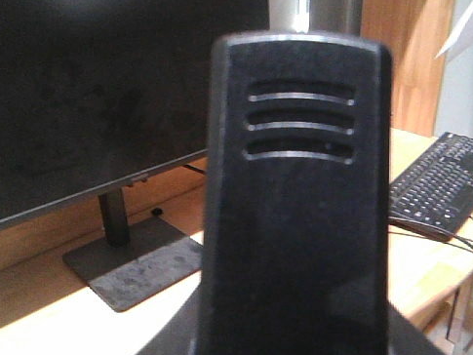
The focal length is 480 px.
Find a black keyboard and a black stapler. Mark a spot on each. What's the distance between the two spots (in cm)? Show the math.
Black keyboard: at (449, 180), depth ~ 94.9 cm
Black stapler: at (296, 248), depth ~ 7.8 cm
Offset in the image plane ~ 32.7 cm
Depth offset = 94.9 - 7.8 = 87.1 cm
Distance = sqrt(offset in the image plane**2 + depth offset**2) = sqrt(32.7**2 + 87.1**2) = 93.0 cm
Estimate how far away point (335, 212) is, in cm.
7.9
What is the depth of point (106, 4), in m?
0.574
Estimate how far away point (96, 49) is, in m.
0.581
